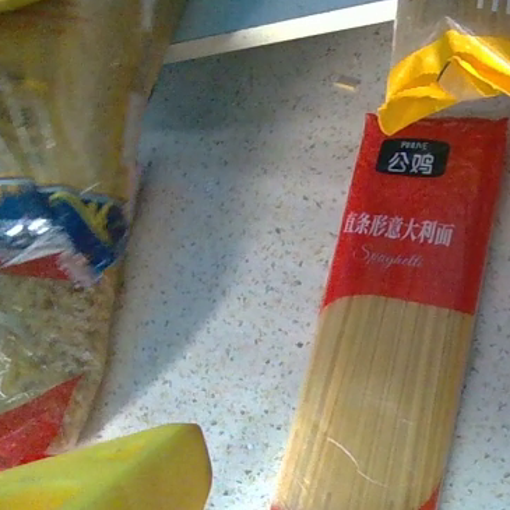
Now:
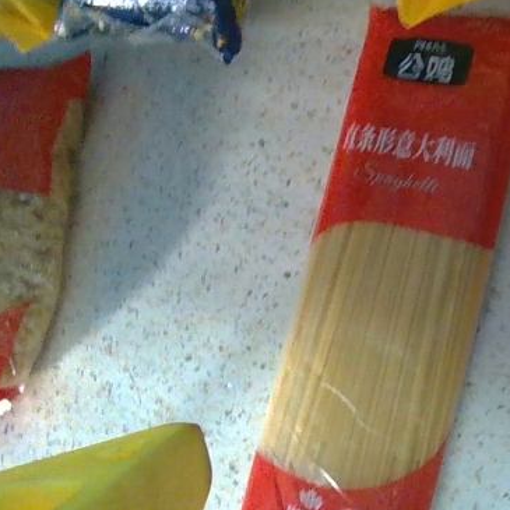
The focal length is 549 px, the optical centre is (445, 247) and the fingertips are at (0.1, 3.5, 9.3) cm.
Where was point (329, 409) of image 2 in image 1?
[333, 462]
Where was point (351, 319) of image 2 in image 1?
[352, 381]
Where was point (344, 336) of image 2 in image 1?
[346, 396]
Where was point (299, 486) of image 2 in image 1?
out of view
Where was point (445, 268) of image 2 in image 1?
[431, 333]
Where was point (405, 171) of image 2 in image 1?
[396, 250]
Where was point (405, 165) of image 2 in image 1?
[396, 245]
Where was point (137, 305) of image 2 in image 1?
[171, 377]
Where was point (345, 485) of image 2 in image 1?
out of view
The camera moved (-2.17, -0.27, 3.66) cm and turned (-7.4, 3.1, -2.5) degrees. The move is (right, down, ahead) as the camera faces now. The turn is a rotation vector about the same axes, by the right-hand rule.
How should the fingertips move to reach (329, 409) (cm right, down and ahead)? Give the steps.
In image 1: (333, 462)
Lens distortion: small
Corrected for the turn = (333, 462) rotated by (7.4, -3.1, 2.5) degrees = (299, 380)
Disparity in x = 299 - 329 = -30 px
Pixels from centre = 299 - 445 = -146 px
Depth = (focal length * move right - pixels from centre * move ahead) / disparity = (549 * (-2.17) - (-146) * 3.66) / (-30) = (-1191.33 - (-534.36)) / (-30) = -656.97 / (-30) = 21.9 cm
Right of the camera = (x - centre x) * depth / focal length = (329 - 445) * 21.9 / 549 = -4.6 cm
Down from the camera = (y - centre y) * depth / focal length = (409 - 247) * 21.9 / 549 = 6.5 cm
Offset = (right, down, depth) - fingertips = (-4.6, 6.5, 21.9) - (0.1, 3.5, 9.3) = (-4.7, 3.0, 12.6) cm
Would the fingertips close on that exact spot? no
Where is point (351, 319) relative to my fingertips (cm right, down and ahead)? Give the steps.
In image 1: (352, 381)
Lens distortion: small
Corrected for the turn = (352, 381) rotated by (7.4, -3.1, 2.5) degrees = (319, 304)
Disparity in x = 319 - 351 = -32 px
Pixels from centre = 319 - 445 = -126 px
Depth = (focal length * move right - pixels from centre * move ahead) / disparity = (549 * (-2.17) - (-126) * 3.66) / (-32) = (-1191.33 - (-461.16)) / (-32) = -730.17 / (-32) = 22.8 cm
Right of the camera = (x - centre x) * depth / focal length = (351 - 445) * 22.8 / 549 = -3.9 cm
Down from the camera = (y - centre y) * depth / focal length = (319 - 247) * 22.8 / 549 = 3.0 cm
Offset = (right, down, depth) - fingertips = (-3.9, 3.0, 22.8) - (0.1, 3.5, 9.3) = (-4.0, -0.5, 13.5) cm
Would the fingertips close on that exact spot? no
